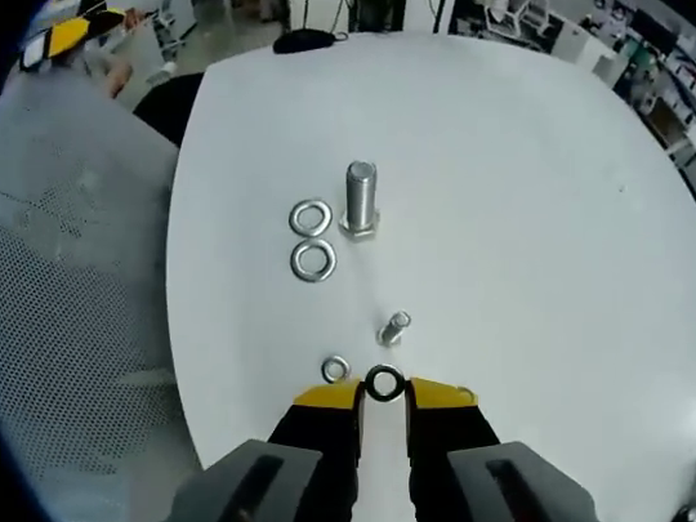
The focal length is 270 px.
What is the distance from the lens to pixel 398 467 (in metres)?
0.146

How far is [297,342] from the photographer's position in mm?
184

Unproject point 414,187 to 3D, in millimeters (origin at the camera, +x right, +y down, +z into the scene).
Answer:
(59, -67, 236)

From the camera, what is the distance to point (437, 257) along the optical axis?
0.207m

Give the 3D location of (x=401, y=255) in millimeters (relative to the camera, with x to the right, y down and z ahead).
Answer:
(41, -4, 208)

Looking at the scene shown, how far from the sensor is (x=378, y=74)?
325mm

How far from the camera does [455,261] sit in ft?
0.675

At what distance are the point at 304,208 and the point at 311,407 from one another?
172 millimetres

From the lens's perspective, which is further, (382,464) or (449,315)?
(449,315)

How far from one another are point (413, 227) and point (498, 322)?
10.4 centimetres

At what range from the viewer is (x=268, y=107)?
29.5 cm

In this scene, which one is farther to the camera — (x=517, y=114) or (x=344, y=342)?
(x=517, y=114)

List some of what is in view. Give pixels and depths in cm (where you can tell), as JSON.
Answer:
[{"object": "small threaded stud", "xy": [395, 328], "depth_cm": 13.2}, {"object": "mesh chair", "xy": [71, 273]}, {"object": "white table", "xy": [548, 209], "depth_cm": 22.7}, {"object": "small steel washer", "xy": [373, 386]}, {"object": "large bolt", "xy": [360, 199], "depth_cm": 17.4}]

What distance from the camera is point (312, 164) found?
249mm

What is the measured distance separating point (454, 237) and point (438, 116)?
170 millimetres

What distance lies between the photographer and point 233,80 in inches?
13.42

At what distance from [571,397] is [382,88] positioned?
0.408 meters

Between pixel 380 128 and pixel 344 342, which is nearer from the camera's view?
pixel 344 342
